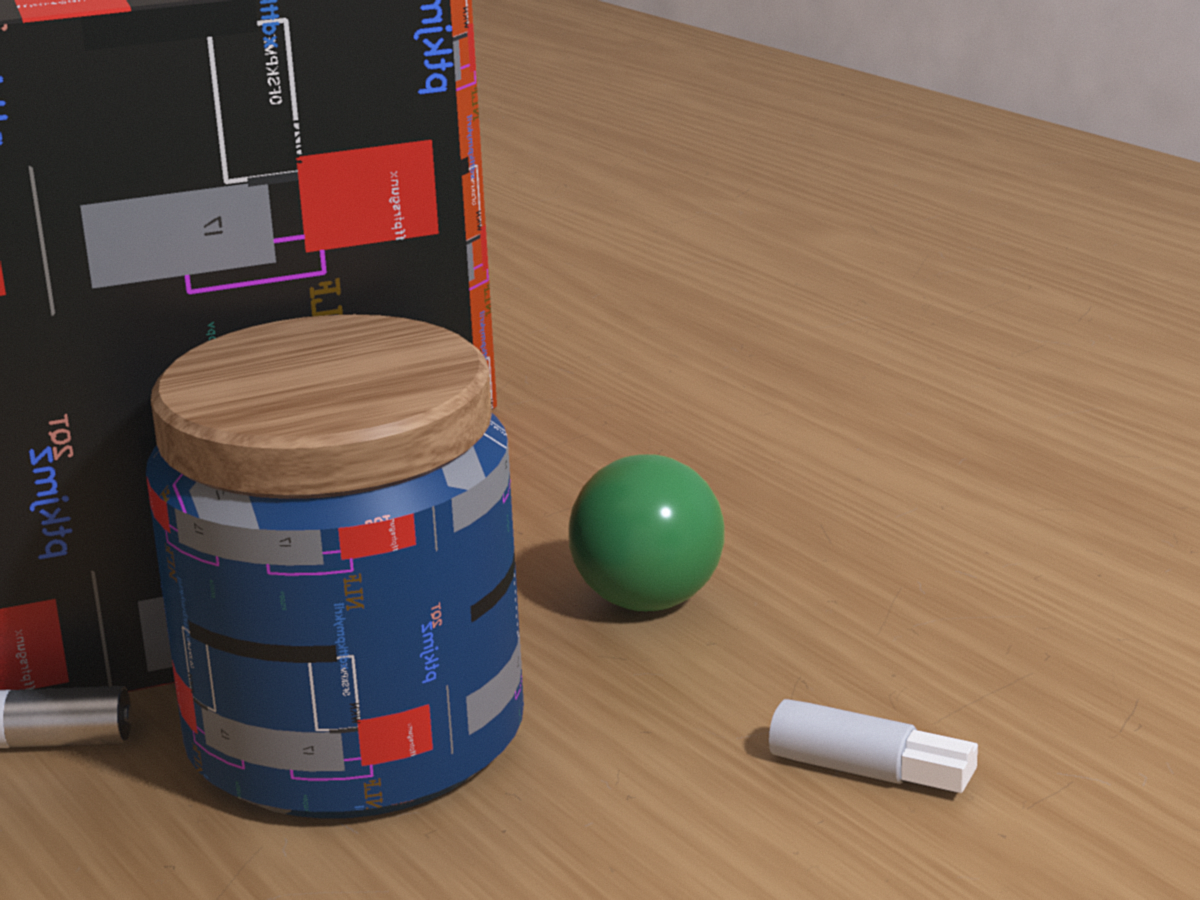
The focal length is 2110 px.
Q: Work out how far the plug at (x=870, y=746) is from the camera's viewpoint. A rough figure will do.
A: About 49 centimeters
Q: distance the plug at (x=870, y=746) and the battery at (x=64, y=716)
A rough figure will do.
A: About 20 centimeters
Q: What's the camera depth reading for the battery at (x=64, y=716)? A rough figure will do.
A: About 52 centimeters
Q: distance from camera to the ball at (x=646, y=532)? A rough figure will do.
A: About 56 centimeters
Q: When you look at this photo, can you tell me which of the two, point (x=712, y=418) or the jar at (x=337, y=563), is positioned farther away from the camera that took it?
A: Point (x=712, y=418)
